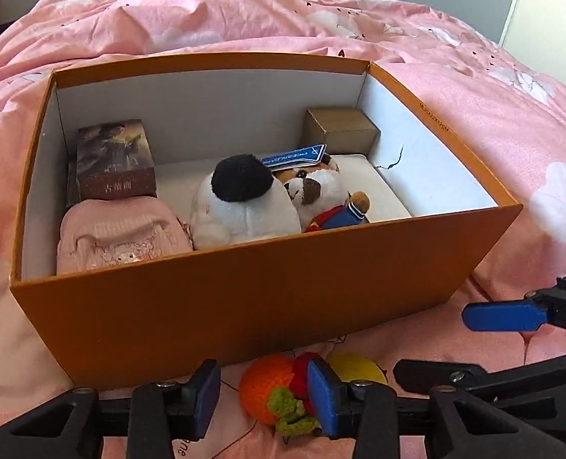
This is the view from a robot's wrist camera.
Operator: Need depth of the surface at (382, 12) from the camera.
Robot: It's 0.95 meters away.
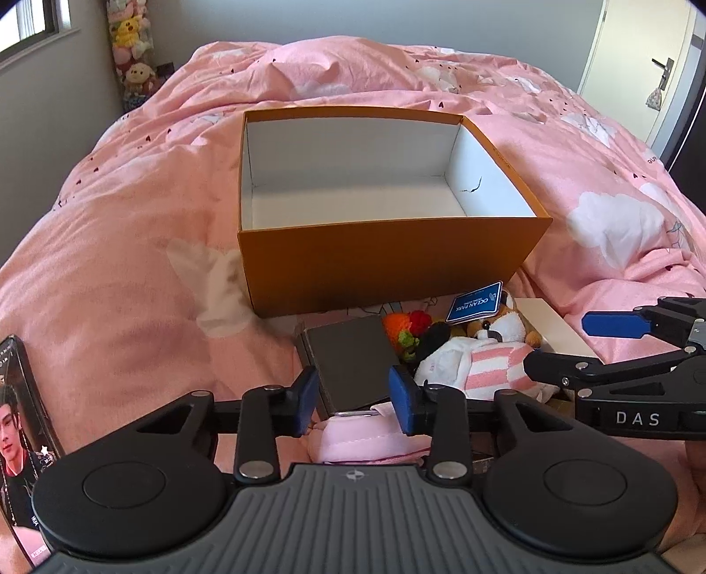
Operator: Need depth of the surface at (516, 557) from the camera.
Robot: It's 0.04 meters away.
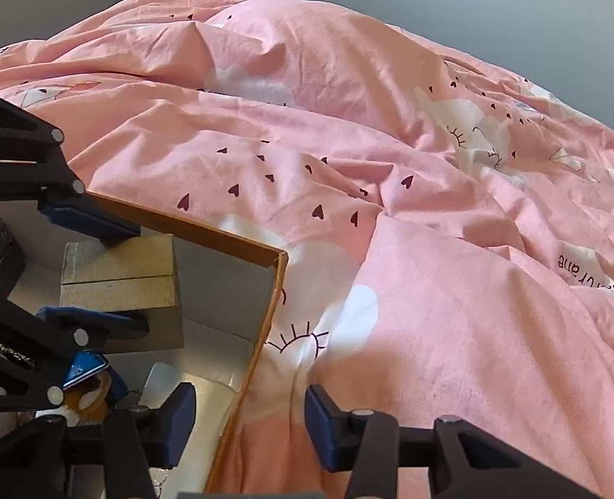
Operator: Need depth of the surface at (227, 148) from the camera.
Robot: It's 0.37 meters away.
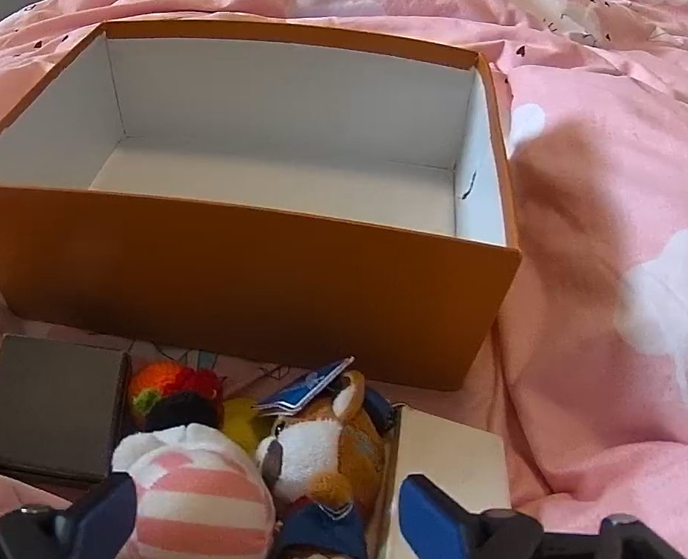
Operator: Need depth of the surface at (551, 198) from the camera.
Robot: It's 0.36 meters away.
